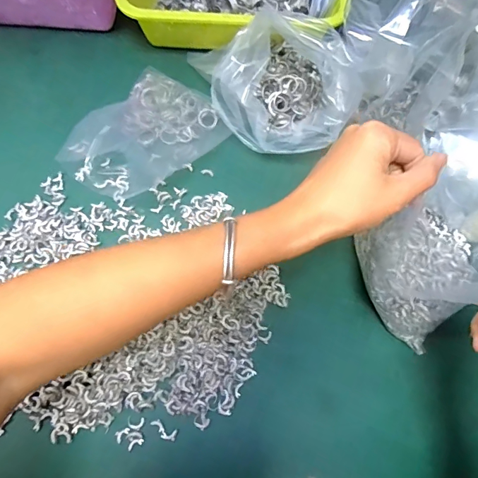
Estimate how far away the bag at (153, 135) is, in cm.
46.9
